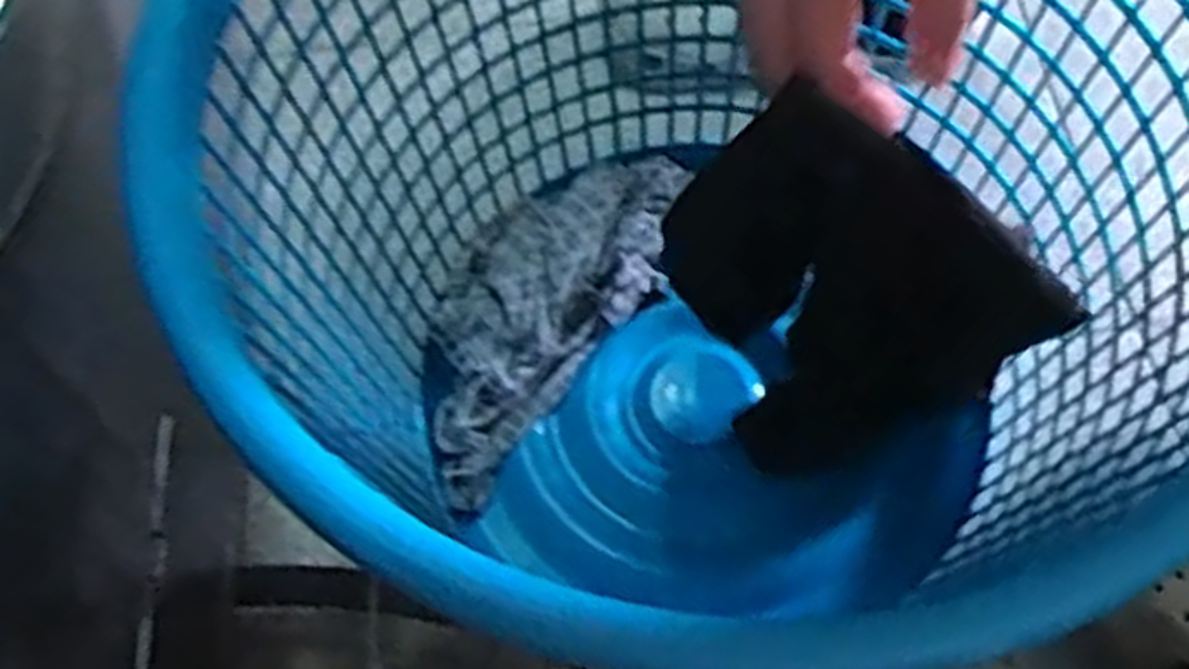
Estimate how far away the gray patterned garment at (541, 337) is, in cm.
75.5
